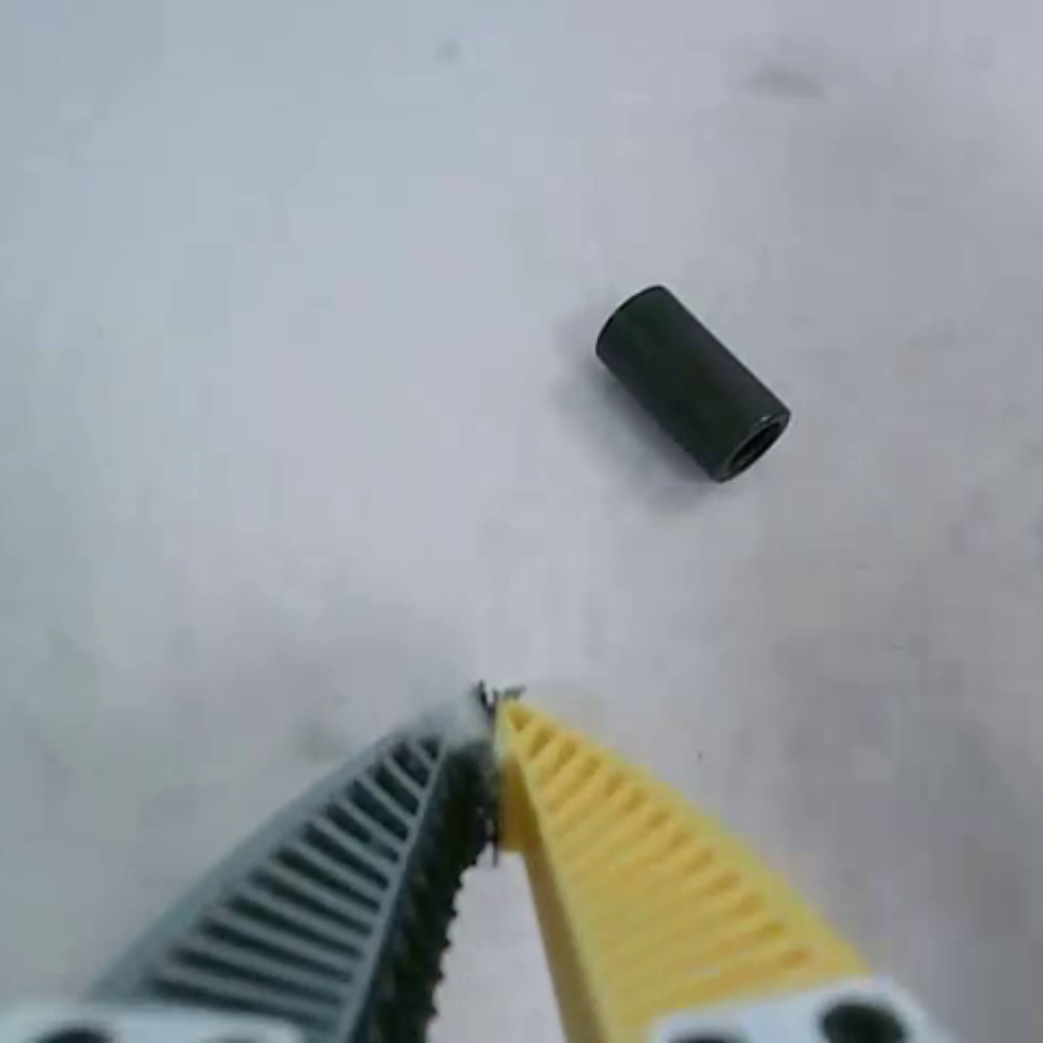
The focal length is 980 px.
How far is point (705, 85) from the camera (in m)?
0.23
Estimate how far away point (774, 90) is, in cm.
22.9
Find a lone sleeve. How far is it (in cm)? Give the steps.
Pixel: (694, 387)
Edges: (616, 309), (761, 455)
Apparent span = sqrt((761 - 616)**2 + (455 - 309)**2) = 206 px
Physical span ~ 3.9 cm
Depth = focal length * physical span / apparent span = 980 * 3.9 / 206 = 18.6 cm
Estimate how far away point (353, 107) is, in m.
0.23
